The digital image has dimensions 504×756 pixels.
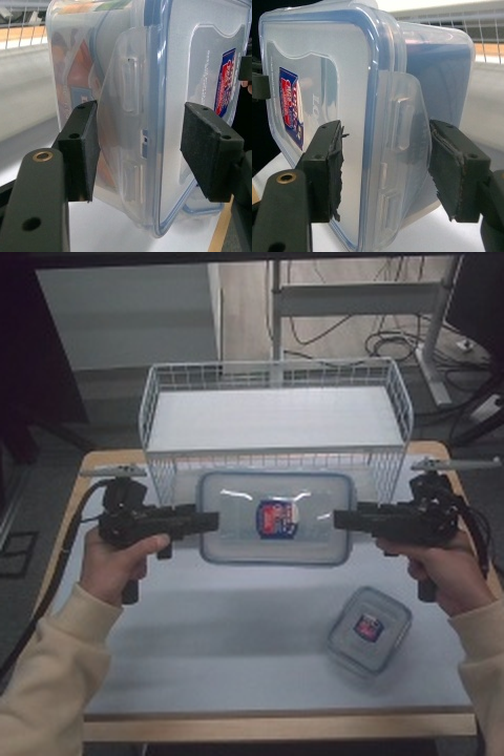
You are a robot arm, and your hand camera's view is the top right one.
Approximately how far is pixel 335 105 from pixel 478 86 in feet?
1.095

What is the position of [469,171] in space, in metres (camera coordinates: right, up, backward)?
(0.028, -0.014, -0.070)

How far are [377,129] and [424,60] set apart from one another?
34 millimetres

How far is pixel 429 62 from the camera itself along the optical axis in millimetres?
94

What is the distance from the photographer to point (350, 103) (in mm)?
98

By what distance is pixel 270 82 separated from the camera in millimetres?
234

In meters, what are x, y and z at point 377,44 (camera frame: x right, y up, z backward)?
(0.000, 0.027, -0.077)

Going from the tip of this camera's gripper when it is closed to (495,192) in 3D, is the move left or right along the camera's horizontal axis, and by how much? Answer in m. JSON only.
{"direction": "right", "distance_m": 0.030}

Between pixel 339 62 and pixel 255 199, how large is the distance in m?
0.497

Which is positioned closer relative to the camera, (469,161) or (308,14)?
(469,161)

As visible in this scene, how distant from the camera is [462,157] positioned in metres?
0.072

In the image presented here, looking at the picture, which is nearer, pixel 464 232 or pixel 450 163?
pixel 450 163

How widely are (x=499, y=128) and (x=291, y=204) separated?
32.4 cm

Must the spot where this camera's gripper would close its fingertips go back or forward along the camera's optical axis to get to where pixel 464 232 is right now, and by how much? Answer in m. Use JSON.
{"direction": "forward", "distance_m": 0.153}

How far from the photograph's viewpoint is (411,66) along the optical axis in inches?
3.50

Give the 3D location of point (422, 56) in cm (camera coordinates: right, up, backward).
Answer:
(1.8, 2.8, -9.1)

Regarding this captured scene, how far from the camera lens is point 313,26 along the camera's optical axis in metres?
0.124

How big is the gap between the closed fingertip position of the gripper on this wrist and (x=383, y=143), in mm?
25

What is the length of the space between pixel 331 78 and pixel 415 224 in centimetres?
24.6

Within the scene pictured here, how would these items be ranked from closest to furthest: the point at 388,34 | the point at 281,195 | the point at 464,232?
the point at 281,195 → the point at 388,34 → the point at 464,232

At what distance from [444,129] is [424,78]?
2.3cm

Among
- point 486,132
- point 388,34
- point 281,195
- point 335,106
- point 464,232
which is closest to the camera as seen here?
point 281,195

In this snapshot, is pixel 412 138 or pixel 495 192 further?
pixel 412 138

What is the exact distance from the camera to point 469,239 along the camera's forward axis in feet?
0.849

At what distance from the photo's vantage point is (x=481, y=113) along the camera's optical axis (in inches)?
13.62

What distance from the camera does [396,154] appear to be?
93 mm

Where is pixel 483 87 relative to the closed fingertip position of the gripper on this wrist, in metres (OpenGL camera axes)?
(0.168, 0.069, -0.265)
